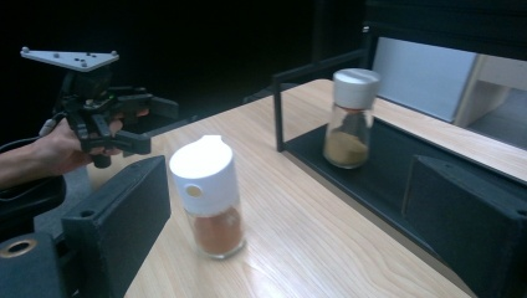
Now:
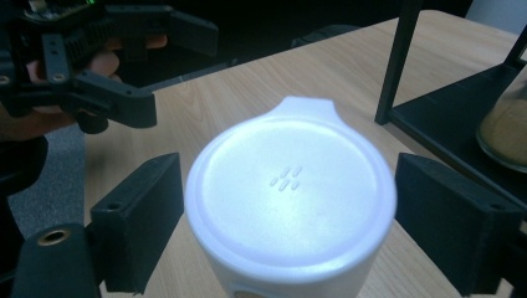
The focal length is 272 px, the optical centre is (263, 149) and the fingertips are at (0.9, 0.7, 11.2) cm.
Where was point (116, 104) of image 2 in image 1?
[133, 143]
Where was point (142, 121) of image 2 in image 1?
[144, 150]
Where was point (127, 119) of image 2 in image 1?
[137, 150]
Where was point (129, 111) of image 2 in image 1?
[139, 146]
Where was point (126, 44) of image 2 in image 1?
[126, 115]
